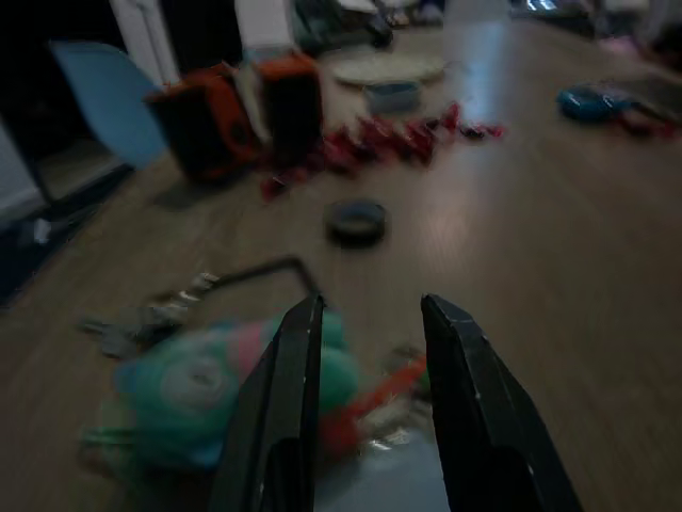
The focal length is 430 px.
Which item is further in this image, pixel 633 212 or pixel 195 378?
pixel 633 212

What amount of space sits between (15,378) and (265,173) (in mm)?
257

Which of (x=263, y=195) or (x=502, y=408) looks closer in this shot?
(x=502, y=408)

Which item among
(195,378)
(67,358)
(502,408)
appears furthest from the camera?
(67,358)

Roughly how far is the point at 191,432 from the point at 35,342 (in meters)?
0.157

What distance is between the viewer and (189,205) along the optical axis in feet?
1.246

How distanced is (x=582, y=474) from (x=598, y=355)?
0.224 feet

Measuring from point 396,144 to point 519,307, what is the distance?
238mm

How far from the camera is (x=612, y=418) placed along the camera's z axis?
18.5cm

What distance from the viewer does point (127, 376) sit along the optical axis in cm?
18.5

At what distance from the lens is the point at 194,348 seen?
185 millimetres

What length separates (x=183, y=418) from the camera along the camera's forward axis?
6.48 inches

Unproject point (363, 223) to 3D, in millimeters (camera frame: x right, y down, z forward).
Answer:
(16, -25, 314)

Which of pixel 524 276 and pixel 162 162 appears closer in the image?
pixel 524 276

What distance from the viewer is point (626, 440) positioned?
6.95 inches

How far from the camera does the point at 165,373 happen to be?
17.6 centimetres

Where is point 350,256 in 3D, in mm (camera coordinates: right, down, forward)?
(5, -1, 299)

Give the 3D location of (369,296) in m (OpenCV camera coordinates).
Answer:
(0.016, 0.023, 0.264)

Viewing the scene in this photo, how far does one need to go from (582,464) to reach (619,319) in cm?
9.6

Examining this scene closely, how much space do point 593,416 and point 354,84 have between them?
0.574 metres

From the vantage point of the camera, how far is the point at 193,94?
368mm

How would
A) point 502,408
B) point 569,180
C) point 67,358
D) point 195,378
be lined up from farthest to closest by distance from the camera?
1. point 569,180
2. point 67,358
3. point 195,378
4. point 502,408

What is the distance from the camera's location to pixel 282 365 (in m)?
0.082
